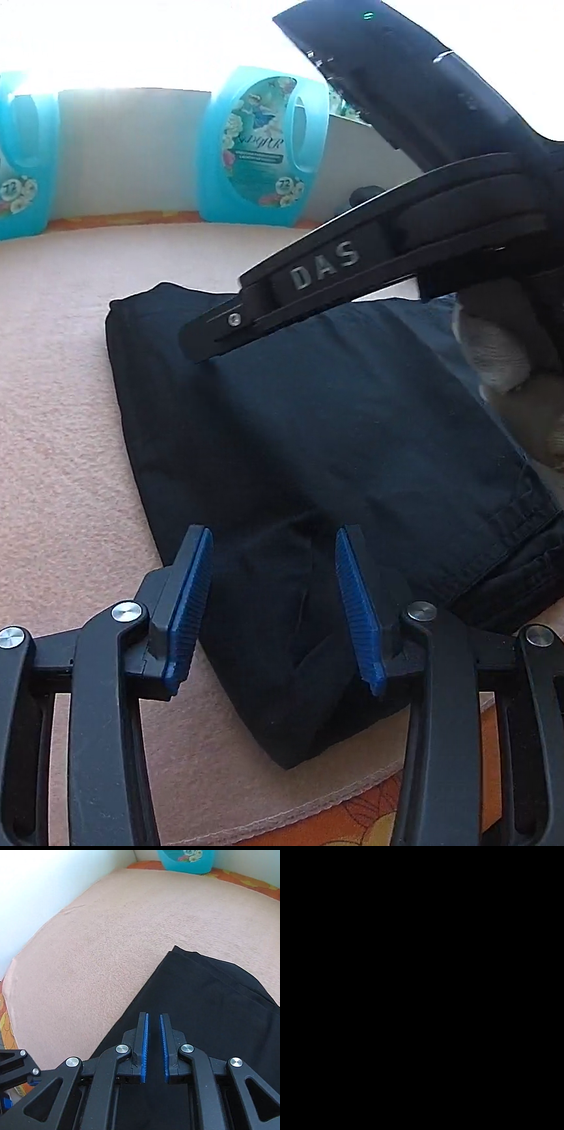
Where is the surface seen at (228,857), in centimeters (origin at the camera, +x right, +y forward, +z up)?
(22.1, 25.4, 33.6)

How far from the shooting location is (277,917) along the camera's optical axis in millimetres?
179

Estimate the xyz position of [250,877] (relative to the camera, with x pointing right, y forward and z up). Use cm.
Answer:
(27.9, 25.6, 28.5)

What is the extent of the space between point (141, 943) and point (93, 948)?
0.270 ft

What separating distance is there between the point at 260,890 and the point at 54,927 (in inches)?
19.68

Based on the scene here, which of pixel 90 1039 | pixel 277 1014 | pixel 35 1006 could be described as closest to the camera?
pixel 277 1014

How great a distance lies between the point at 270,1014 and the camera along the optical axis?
0.120m

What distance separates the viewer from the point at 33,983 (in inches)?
10.21

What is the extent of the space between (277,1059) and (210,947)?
158 millimetres

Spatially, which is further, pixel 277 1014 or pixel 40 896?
pixel 40 896

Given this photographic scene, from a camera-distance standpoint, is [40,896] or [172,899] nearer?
[172,899]

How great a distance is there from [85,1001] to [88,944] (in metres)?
0.110

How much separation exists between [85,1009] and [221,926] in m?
0.225

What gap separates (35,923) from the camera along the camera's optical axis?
0.353 meters

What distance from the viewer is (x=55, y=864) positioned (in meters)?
0.289

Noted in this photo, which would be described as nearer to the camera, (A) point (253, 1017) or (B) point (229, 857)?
(A) point (253, 1017)

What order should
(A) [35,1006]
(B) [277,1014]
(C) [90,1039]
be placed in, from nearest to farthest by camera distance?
(B) [277,1014] → (C) [90,1039] → (A) [35,1006]

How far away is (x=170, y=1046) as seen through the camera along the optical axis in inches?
3.10

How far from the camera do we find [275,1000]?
134 mm

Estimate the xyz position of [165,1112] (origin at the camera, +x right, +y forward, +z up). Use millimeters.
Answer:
(18, 101, -102)

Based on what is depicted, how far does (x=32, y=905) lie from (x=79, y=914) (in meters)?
0.160

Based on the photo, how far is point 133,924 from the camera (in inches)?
9.88

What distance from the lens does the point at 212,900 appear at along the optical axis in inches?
9.16
